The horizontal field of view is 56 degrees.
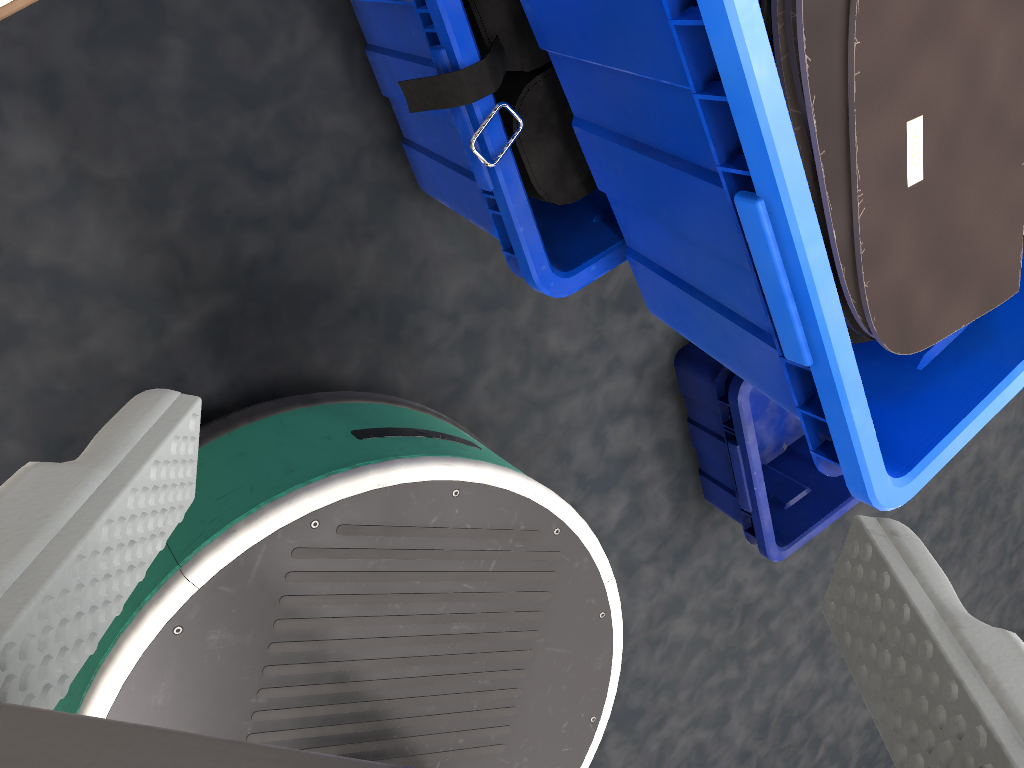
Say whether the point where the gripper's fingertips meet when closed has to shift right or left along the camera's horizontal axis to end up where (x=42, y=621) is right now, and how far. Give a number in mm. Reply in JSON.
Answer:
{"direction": "left", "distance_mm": 54}

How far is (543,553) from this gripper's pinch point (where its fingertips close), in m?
0.80

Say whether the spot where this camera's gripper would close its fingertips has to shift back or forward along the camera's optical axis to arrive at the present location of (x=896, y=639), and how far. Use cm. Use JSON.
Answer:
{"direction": "back", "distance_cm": 2.4}

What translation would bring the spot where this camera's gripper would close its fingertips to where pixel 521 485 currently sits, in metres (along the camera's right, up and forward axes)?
(0.007, -0.076, 0.742)

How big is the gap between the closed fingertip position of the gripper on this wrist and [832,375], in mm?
423

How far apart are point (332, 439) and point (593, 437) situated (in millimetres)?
506

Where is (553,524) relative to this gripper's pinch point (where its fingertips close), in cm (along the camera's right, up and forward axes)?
(3.9, -11.8, 77.8)

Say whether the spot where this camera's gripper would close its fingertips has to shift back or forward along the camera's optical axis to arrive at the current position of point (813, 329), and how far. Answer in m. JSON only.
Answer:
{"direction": "forward", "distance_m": 0.366}

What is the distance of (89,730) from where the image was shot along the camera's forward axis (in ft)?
0.23

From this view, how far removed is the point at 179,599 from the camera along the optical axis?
2.472ft

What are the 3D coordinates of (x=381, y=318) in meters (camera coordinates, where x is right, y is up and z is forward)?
(-0.147, 0.074, 1.075)

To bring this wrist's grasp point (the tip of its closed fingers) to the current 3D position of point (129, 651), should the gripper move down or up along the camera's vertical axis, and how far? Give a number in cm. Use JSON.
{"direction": "down", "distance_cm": 18.8}

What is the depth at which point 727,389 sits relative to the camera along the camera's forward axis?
124.0cm

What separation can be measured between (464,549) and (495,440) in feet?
1.10

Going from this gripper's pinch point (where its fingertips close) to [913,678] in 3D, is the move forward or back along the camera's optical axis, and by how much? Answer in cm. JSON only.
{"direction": "back", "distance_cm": 3.1}

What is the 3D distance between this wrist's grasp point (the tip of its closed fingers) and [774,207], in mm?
367

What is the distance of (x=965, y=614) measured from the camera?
137 mm

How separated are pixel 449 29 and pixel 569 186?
0.20 meters

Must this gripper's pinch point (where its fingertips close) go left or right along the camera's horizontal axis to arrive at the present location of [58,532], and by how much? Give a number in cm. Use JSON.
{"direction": "left", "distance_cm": 5.7}

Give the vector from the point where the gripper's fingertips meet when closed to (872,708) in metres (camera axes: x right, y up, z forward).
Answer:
(0.053, -0.028, -0.019)
